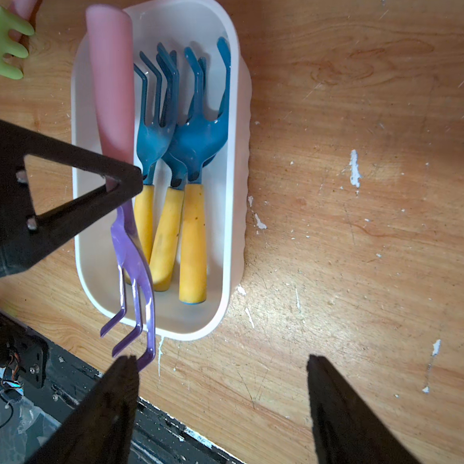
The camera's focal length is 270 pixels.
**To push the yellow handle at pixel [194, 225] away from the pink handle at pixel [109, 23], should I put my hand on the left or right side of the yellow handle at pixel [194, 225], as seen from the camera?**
Left.

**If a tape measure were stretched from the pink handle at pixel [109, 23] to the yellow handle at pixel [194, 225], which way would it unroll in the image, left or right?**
Right.

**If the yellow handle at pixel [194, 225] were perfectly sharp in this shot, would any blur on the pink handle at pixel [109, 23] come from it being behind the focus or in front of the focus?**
In front of the focus.

